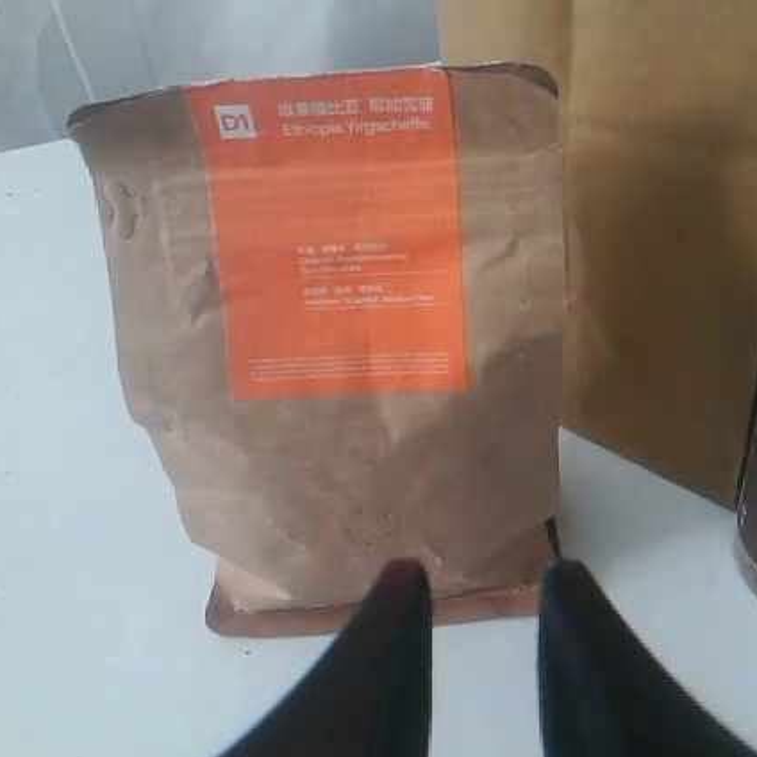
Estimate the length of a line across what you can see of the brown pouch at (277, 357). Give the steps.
True size: about 12.2 cm
Opposite edges: (120, 370), (561, 334)
Apparent size = sqrt((561 - 120)^2 + (370 - 334)^2) = 442 px
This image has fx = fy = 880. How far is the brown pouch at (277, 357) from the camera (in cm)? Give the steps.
Distance from the camera = focal length * true size / apparent size = 880 * 12.2 / 442 = 24.3 cm
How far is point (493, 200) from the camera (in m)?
0.231
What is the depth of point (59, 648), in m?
0.301
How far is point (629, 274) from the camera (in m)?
0.301
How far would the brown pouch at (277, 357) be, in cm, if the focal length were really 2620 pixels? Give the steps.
Distance from the camera = focal length * true size / apparent size = 2620 * 12.2 / 442 = 72.3 cm
